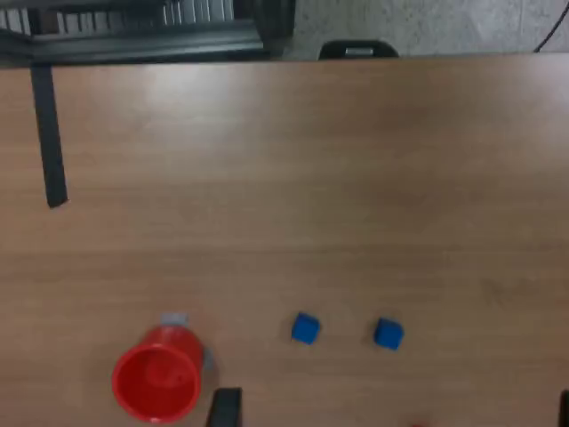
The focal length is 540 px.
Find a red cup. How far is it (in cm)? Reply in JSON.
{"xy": [156, 377], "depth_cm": 66.4}
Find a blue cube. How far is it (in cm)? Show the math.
Pixel: (307, 325)
Edges: (301, 341), (310, 316)
Size in the image = √((310 - 301)² + (341 - 316)²) = 27 px
Physical size ≈ 3.1 cm
Depth = focal length · physical size / size in the image = 540 · 3.1 / 27 = 62.0 cm
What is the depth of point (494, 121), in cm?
60.6
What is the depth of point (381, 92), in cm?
60.2
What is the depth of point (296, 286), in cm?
64.6
